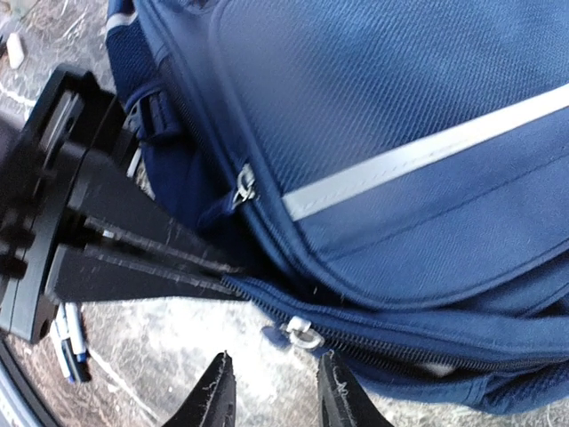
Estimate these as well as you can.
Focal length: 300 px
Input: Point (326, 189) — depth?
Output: 4.0 inches.
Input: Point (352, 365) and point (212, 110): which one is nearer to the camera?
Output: Point (352, 365).
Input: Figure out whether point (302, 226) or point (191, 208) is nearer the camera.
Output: Point (302, 226).
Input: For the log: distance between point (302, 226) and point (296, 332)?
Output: 1.5 inches.
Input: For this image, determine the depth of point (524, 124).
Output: 3.7 inches.
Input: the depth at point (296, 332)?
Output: 4.0 inches.
